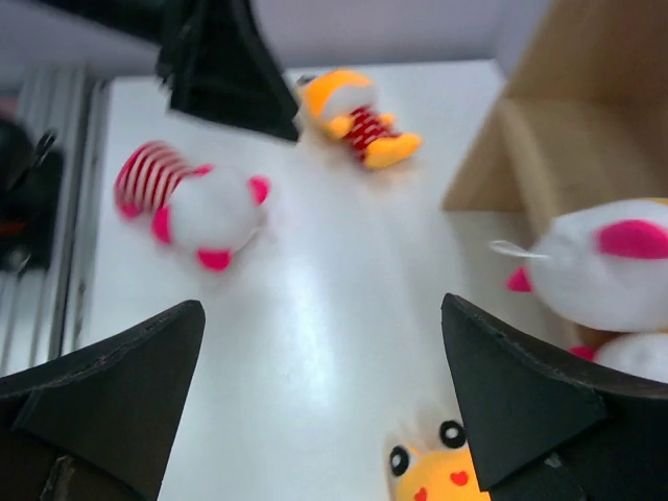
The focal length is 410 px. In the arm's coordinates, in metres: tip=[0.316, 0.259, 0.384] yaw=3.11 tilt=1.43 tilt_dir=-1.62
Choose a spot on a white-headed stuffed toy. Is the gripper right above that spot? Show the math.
White-headed stuffed toy: at (205, 208)
Spot straight below the gripper: (290, 440)
Offset right in the image ~ -0.118 m
Offset up in the image ~ 0.245 m
Image right, in the arm's axes = (cos(yaw), sin(yaw)) = (cos(3.11), sin(3.11)) = (-1.000, 0.032)
Image up, in the arm's axes = (-sin(yaw), cos(yaw)) = (-0.032, -1.000)
Move = offset right * image right + offset up * image up = -0.118 * (-1.000, 0.032) + 0.245 * (-0.032, -1.000) = (0.110, -0.249) m
New position = tip + move = (0.316, 0.259) + (0.110, -0.249) = (0.426, 0.010) m
Distance to move = sqrt(0.110**2 + (-0.249)**2) = 0.272 m
Lined up (within 0.02 m)? 0.272 >= 0.02, so no
